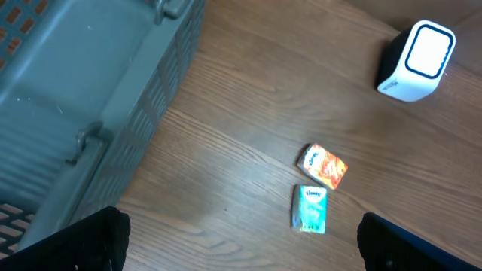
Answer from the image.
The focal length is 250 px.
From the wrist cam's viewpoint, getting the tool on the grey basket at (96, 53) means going up.
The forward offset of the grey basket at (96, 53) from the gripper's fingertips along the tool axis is 34.1 centimetres.
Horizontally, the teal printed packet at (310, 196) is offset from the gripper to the right.
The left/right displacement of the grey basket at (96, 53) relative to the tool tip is 23.7 centimetres to the left.
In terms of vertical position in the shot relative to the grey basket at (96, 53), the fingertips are further down.
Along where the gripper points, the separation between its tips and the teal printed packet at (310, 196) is 25.5 centimetres.
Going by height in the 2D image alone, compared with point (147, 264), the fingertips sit higher.
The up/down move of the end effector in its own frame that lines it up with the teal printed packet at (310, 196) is 20.0 centimetres down.
